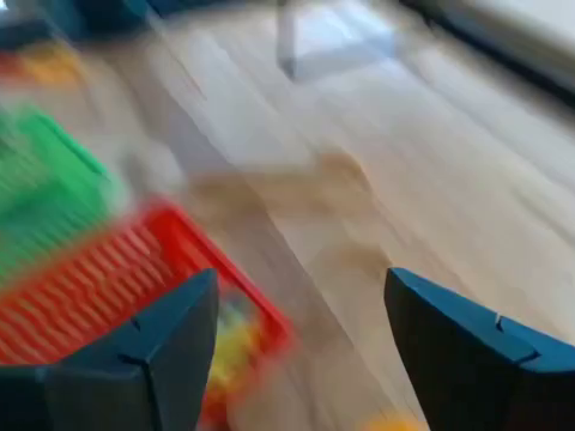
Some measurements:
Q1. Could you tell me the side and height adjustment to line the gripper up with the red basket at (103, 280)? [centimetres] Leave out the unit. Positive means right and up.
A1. -10.8, -5.8

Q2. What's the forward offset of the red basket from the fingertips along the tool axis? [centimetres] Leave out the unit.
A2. 9.9

